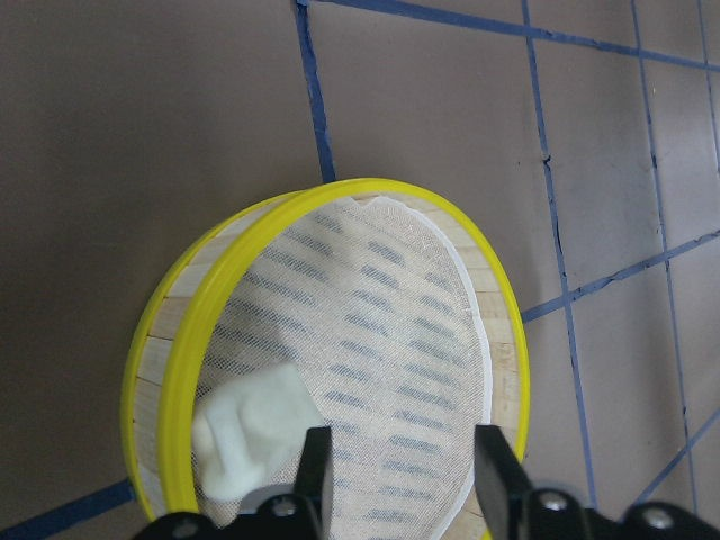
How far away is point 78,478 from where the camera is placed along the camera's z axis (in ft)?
0.716

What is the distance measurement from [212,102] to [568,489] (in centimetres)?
42.7

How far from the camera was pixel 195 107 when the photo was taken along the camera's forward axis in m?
0.258

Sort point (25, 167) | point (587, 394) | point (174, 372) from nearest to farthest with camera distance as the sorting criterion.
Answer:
point (174, 372) < point (25, 167) < point (587, 394)

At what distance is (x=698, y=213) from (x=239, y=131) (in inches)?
26.44

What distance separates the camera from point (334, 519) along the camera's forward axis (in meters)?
0.267

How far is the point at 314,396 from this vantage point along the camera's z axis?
264mm

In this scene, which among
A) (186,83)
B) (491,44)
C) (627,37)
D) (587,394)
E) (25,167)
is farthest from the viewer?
(627,37)

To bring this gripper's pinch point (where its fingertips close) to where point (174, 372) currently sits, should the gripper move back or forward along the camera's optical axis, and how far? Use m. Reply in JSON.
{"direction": "forward", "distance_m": 0.028}

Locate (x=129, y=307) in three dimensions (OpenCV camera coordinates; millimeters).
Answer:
(-105, 16, 235)

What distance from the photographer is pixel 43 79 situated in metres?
0.216

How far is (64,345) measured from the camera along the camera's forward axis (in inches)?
8.55

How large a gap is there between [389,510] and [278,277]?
5.80 inches

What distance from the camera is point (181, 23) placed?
0.839ft

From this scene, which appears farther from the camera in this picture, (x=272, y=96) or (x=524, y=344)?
(x=524, y=344)

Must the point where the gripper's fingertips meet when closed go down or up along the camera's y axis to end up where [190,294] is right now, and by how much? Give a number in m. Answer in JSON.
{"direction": "up", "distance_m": 0.049}

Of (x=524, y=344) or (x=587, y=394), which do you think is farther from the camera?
(x=587, y=394)

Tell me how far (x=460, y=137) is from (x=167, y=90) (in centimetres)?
21.8

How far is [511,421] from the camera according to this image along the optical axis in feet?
1.073

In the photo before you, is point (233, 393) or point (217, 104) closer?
point (233, 393)

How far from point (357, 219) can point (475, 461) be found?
0.502ft

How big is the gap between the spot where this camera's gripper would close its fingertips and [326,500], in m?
0.032

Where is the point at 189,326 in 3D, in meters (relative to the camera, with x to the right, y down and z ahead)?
(-0.064, 0.020, 0.193)

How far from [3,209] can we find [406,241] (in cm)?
19.5

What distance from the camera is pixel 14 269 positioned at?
0.679ft

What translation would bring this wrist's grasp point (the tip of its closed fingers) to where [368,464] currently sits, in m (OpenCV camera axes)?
(-0.010, 0.047, 0.125)

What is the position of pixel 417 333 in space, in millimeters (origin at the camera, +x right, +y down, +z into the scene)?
(33, 37, 313)
